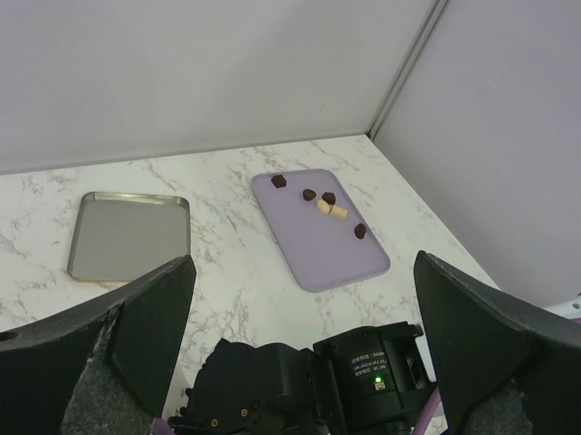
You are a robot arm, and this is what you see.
> Find the distance between the spot at pixel 129,307 and the spot at pixel 84,267. (in mm)
602
> Along the viewing direction, how far away is the spot at pixel 84,267? (in mm)
623
> hey which is further back, the spot at pixel 199,240 or the spot at pixel 2,17
spot at pixel 199,240
